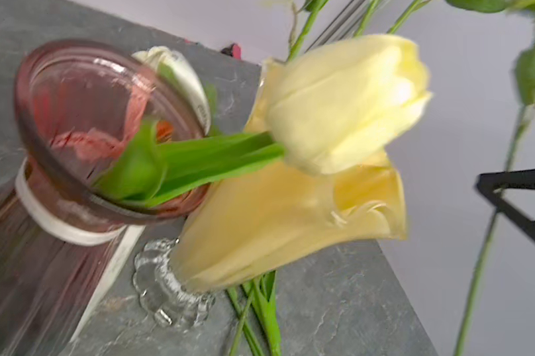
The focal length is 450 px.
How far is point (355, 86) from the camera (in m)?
0.126
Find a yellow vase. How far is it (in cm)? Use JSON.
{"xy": [272, 215], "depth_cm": 30.6}
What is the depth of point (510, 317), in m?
0.650
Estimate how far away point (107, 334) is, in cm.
37.7
